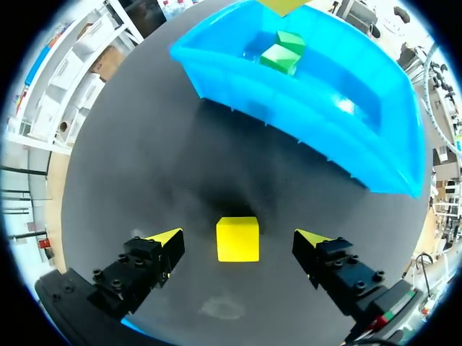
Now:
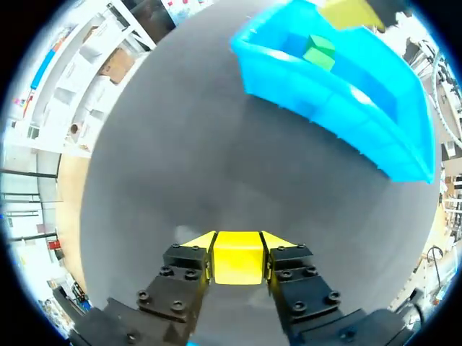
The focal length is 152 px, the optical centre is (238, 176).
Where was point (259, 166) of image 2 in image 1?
[207, 173]
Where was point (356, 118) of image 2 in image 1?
[313, 120]
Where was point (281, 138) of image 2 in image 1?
[232, 143]
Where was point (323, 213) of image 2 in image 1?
[277, 224]
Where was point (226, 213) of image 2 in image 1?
[175, 218]
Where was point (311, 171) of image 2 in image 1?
[264, 179]
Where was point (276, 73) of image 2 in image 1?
[215, 74]
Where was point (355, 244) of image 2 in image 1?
hidden
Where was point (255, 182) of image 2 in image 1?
[202, 189]
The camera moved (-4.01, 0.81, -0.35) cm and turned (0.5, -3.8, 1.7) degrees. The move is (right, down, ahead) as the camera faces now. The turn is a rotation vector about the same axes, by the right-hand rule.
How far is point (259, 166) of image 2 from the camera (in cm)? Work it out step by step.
Same point in image 1: (207, 173)
Lens distortion: small
Without the rotation = (207, 173) rotated by (-0.5, 3.8, -1.7) degrees = (217, 175)
Disparity in x = 217 - 259 = -42 px
Pixels from centre = 217 - 238 = -21 px
Depth = (focal length * move right - pixels from centre * move ahead) / disparity = (152 * (-4.01) - (-21) * (-0.35)) / (-42) = (-609.52 - 7.35) / (-42) = -616.87 / (-42) = 14.7 cm
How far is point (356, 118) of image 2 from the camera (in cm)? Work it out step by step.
Same point in image 1: (313, 120)
Lens distortion: too large to triangulate
Depth ~ 8.6 cm
